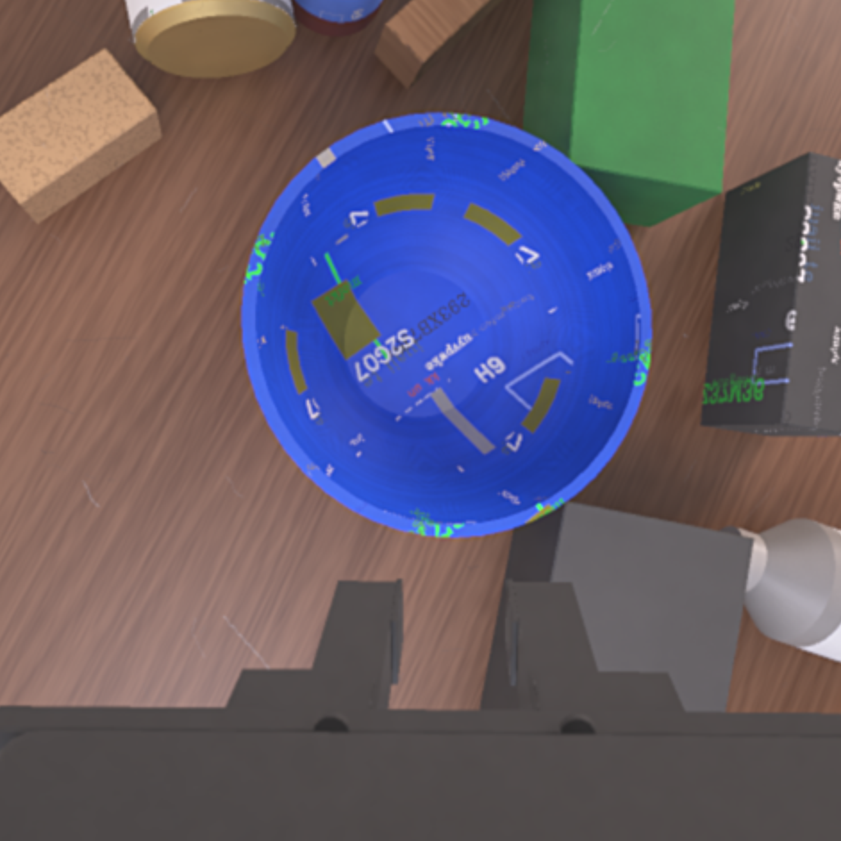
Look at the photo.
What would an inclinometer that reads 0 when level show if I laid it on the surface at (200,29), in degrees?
90
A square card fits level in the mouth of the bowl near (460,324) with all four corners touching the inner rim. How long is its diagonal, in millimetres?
157
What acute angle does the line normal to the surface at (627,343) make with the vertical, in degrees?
84
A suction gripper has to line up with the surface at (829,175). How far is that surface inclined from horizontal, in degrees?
0
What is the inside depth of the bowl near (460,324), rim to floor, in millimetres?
73
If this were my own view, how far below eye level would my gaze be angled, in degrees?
77
